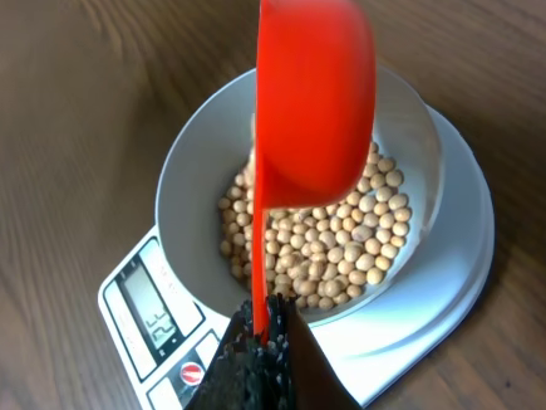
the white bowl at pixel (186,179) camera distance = 19 cm
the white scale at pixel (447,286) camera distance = 17 cm
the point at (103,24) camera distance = 41 cm
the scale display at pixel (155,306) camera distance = 24 cm
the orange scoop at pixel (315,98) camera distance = 10 cm
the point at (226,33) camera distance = 34 cm
